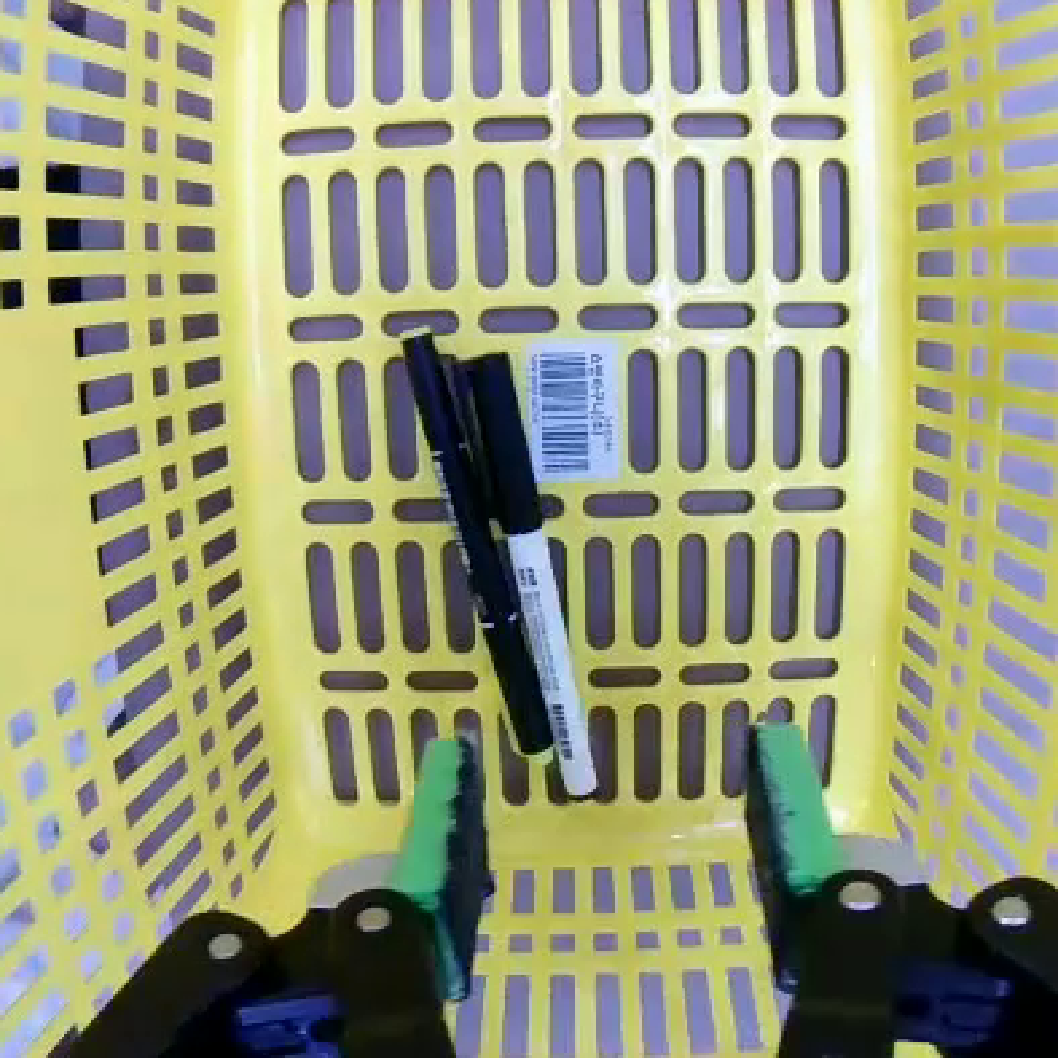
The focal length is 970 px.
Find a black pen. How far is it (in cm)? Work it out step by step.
Location: (433, 388)
Edge pixels: (416, 333), (539, 750)
Apparent size = √((539 - 416)² + (750 - 333)²) = 435 px
Actual size ≈ 12.6 cm
Depth = focal length · actual size / apparent size = 970 · 12.6 / 435 = 28.1 cm
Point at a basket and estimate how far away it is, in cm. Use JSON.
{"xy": [976, 186], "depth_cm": 21.5}
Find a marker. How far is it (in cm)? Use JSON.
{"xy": [511, 476], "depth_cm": 26.4}
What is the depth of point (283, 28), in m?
0.25
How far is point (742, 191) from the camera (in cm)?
26.2
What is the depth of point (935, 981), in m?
0.09
